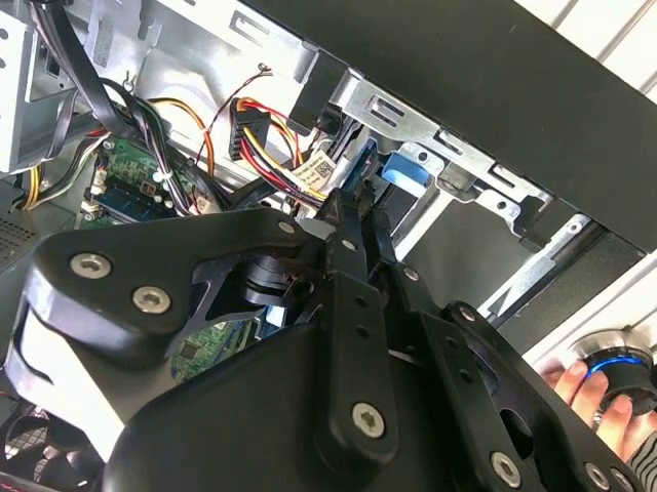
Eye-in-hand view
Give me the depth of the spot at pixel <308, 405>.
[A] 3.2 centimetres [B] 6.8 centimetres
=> [B]
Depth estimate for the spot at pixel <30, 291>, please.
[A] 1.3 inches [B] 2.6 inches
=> [B]
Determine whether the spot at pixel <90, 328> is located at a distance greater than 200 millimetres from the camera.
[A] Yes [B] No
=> [B]
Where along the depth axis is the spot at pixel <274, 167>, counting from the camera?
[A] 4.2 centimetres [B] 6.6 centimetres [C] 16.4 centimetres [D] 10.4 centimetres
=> [C]
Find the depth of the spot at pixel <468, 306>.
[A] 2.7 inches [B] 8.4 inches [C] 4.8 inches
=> [C]
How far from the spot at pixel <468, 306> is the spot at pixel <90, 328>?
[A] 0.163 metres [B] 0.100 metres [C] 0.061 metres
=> [B]
